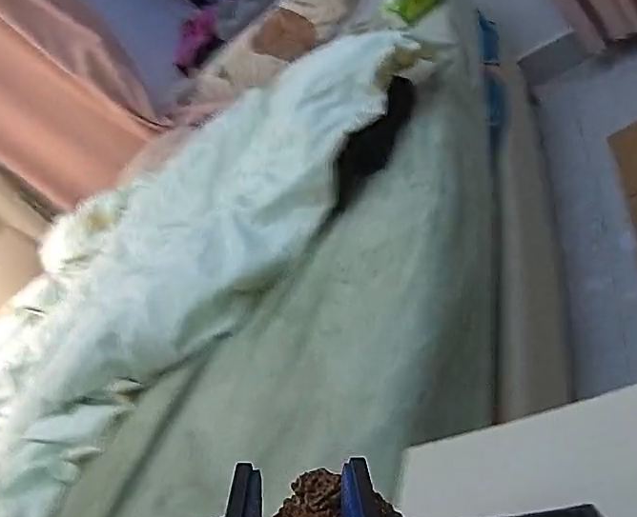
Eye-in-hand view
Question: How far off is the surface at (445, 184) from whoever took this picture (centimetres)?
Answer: ~68.4 cm

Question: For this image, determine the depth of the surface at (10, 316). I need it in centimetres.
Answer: ~143.9 cm

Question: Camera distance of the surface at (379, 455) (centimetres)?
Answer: ~40.6 cm

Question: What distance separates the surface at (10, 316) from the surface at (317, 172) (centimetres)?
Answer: ~110.8 cm

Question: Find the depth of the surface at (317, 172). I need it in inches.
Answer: ~29.9 in

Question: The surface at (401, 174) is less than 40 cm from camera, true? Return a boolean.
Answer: false

